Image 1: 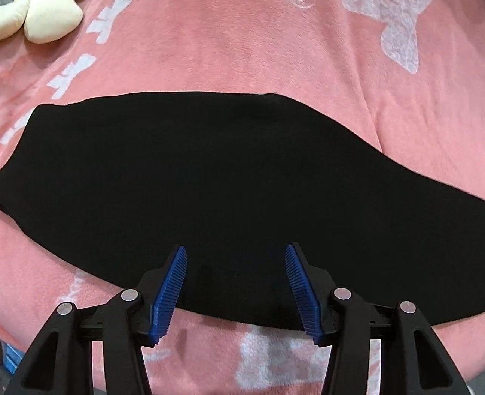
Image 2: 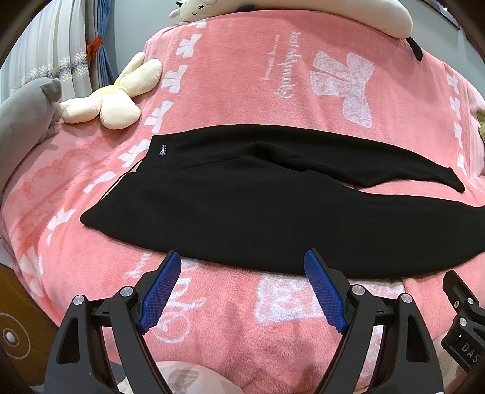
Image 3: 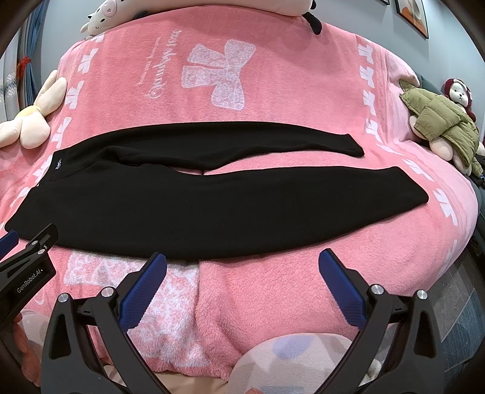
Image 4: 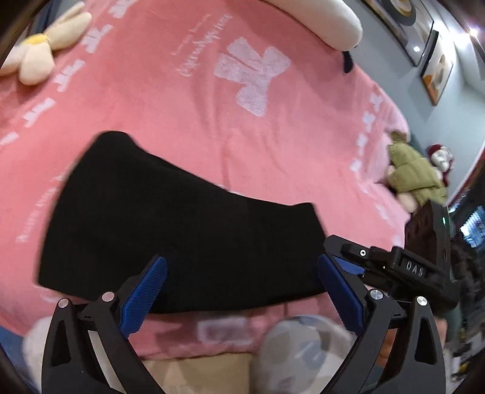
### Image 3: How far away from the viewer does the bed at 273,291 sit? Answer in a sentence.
From where the picture was taken, the bed at 273,291 is about 0.162 metres away.

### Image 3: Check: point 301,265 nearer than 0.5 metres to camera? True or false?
true

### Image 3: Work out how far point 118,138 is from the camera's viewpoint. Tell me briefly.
The depth of point 118,138 is 0.380 metres.

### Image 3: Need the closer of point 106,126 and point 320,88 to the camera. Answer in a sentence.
Of point 106,126 and point 320,88, the lower depth value goes to point 106,126.

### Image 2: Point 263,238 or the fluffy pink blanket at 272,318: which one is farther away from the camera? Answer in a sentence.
In terms of distance to the camera, between point 263,238 and the fluffy pink blanket at 272,318 the larger belongs to point 263,238.

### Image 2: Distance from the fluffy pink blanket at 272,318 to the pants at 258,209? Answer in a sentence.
A string stretched from the pants at 258,209 to the fluffy pink blanket at 272,318 would measure 0.134 metres.

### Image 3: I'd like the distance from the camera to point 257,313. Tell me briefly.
The camera sees point 257,313 at a depth of 0.145 metres.

